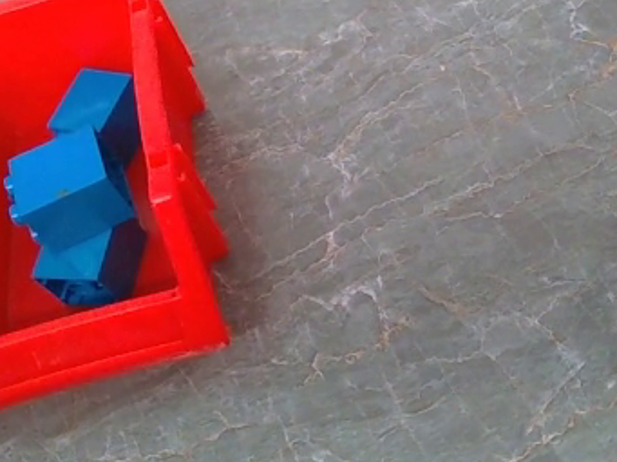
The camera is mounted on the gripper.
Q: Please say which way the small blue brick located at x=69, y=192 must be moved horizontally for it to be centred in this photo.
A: right
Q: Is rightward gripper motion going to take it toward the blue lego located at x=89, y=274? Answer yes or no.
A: no
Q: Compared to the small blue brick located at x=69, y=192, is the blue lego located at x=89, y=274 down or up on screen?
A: down
